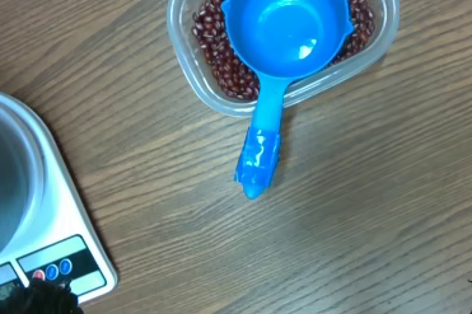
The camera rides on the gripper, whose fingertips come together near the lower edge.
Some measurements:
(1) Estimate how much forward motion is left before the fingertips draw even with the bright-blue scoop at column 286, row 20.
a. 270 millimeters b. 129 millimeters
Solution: a. 270 millimeters
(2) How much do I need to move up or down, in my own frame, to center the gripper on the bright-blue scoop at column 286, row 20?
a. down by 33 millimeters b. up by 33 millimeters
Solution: b. up by 33 millimeters
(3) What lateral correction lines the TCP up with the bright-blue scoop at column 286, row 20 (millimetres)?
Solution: right by 8 millimeters
